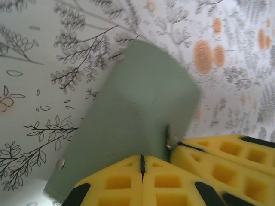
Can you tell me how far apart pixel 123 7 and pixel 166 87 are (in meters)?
0.073

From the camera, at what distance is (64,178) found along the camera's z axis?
10.3cm

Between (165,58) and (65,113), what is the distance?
0.100 m

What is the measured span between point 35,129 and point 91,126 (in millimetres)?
32

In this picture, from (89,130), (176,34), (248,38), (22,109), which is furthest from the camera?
(248,38)

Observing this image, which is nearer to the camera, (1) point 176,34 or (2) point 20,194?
(2) point 20,194

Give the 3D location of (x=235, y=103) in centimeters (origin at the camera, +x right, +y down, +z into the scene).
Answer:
(15.0, 0.0, 25.9)

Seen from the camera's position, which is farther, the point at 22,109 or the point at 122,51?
the point at 122,51

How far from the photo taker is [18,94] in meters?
0.089

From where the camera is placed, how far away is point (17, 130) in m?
0.089

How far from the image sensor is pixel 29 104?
92 millimetres

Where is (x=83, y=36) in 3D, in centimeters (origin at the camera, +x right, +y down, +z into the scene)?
(-3.6, -4.4, 10.9)

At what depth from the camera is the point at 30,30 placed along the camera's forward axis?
91 millimetres

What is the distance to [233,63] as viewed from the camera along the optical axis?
25.1 cm

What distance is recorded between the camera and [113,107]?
0.119 metres

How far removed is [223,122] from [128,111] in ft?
0.562

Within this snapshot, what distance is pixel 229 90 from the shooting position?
24.5cm

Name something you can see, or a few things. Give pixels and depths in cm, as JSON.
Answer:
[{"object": "holder", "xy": [141, 103], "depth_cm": 13.1}]
